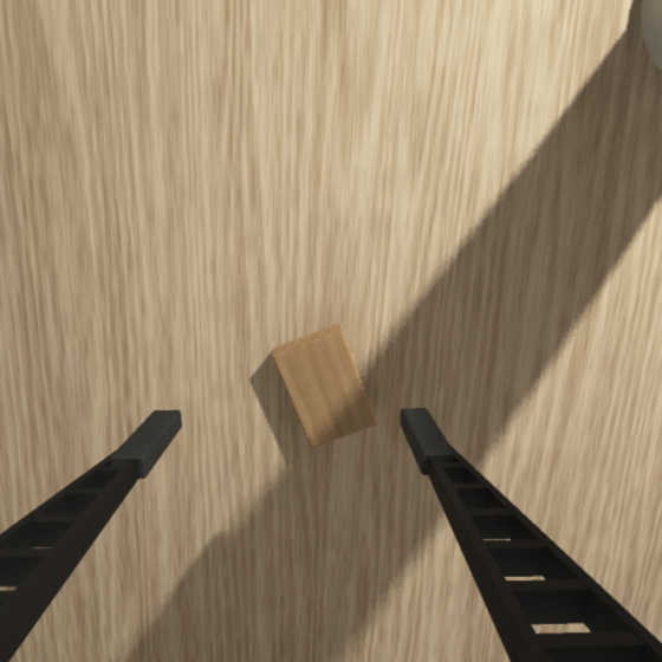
to point at the surface at 271,482 how must the gripper move in left right and up down
Left: 2.5 cm and down: 10.8 cm
Determine how far the end effector tips are from the block.
10.7 cm
Please check if the fingers are aligned to the surface at 380,383 within 5 cm.
No
Along the gripper's pointing direction, how far is the fingertip plane from the surface at 646,378?
12.8 cm
How far is it, along the gripper's heading, from the fingertips to the surface at 380,383?
12.8 cm
how much further forward from the fingertips to the surface at 271,482
12.8 cm
